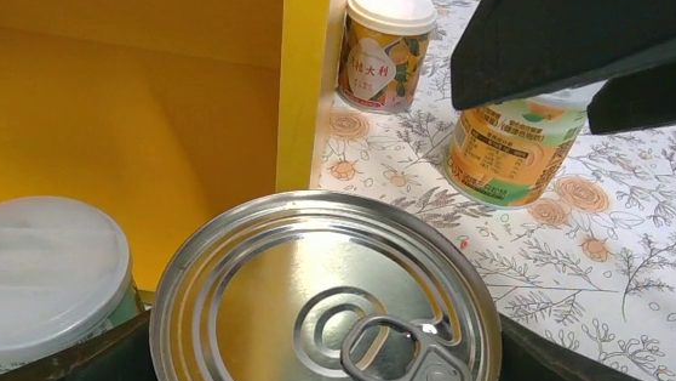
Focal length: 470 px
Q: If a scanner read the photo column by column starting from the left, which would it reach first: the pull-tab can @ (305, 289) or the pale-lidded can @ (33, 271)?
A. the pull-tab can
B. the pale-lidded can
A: B.
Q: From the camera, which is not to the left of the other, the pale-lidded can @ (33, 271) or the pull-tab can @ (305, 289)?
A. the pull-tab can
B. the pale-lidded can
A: A.
